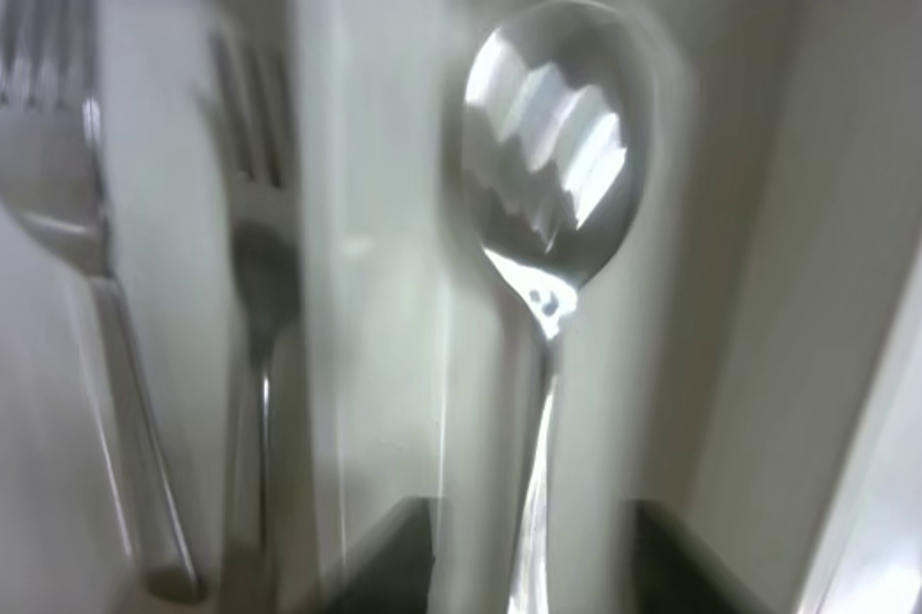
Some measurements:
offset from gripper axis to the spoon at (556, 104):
7mm right and 61mm up.
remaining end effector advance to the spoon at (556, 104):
65mm.
